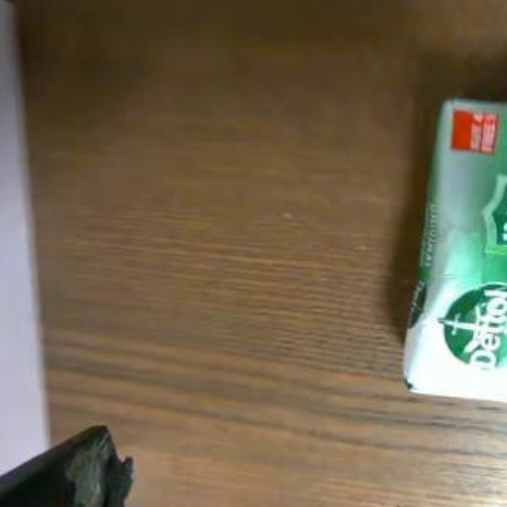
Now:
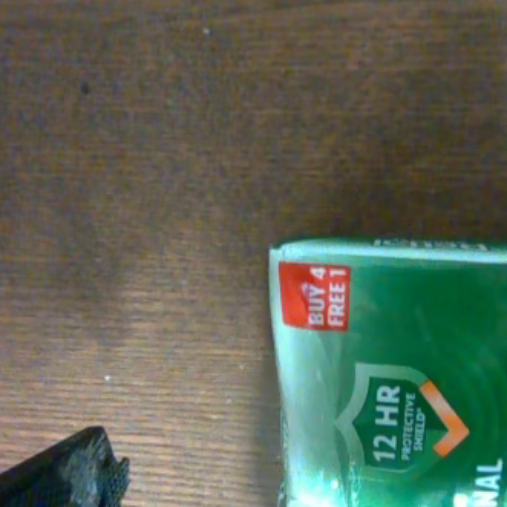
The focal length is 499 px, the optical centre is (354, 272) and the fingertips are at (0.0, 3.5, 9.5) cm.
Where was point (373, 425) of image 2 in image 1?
[505, 215]
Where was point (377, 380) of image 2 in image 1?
out of view
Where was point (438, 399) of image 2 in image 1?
out of view
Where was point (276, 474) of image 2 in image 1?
[402, 292]
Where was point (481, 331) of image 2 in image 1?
out of view
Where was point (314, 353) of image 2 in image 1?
[470, 168]
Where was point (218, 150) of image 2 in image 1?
[393, 57]
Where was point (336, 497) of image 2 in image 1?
[473, 266]
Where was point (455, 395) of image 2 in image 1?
out of view
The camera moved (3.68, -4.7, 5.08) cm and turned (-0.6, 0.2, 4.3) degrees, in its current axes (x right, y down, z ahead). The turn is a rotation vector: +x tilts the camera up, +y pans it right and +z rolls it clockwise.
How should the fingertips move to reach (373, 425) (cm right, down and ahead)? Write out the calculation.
Same point in image 1: (505, 215)
Lens distortion: small
Corrected for the turn = (505, 215) rotated by (0.6, -0.2, -4.3) degrees = (498, 199)
Shift in y = 199 - 425 = -226 px
Pixels from centre = 199 - 272 = -73 px
Depth = (focal length · move down - pixels from centre · move ahead) / shift = (499 · (-4.7) - (-73) · 5.08) / (-226) = (-2345.3 - (-370.84)) / (-226) = -1974.46 / (-226) = 8.7 cm
Right of the camera = (x - centre x) · depth / focal length = (373 - 354) · 8.7 / 499 = 0.3 cm
Down from the camera = (y - centre y) · depth / focal length = (425 - 272) · 8.7 / 499 = 2.7 cm
Offset = (right, down, depth) - fingertips = (0.3, 2.7, 8.7) - (0.0, 3.5, 9.5) = (0.3, -0.8, -0.8) cm
Would the fingertips close on that exact spot? maybe
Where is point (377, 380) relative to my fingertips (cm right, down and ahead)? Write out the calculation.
Same point in image 1: out of view, so can't triangulate
Depth ≈ 8.6 cm
Right of the camera = (x - centre x) · depth / focal length = (377 - 354) · 8.6 / 499 = 0.4 cm
Down from the camera = (y - centre y) · depth / focal length = (380 - 272) · 8.6 / 499 = 1.9 cm
Offset = (right, down, depth) - fingertips = (0.4, 1.9, 8.6) - (0.0, 3.5, 9.5) = (0.4, -1.6, -0.9) cm
Would the fingertips close on that exact spot? no
